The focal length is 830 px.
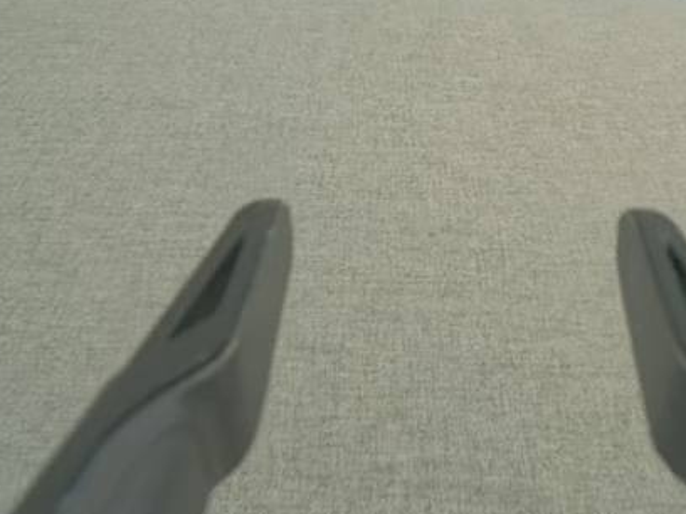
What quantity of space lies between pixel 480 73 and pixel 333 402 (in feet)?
0.566

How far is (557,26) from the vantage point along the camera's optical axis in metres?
0.377

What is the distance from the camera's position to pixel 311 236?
0.261m

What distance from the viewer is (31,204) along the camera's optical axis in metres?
0.272

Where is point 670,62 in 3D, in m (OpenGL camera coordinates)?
(0.147, 0.087, -0.347)

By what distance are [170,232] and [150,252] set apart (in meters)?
0.010

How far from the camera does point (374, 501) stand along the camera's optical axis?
0.201m

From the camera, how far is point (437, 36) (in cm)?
36.1

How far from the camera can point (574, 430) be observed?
213 millimetres

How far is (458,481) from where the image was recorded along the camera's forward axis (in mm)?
204

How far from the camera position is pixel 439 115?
309 mm

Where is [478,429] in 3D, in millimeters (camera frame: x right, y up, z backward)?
(35, -44, -213)

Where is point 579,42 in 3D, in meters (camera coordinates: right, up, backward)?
(0.109, 0.099, -0.361)

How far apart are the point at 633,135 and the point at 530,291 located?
97mm

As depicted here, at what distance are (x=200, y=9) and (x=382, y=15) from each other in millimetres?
84

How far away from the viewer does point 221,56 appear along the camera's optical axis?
1.115ft
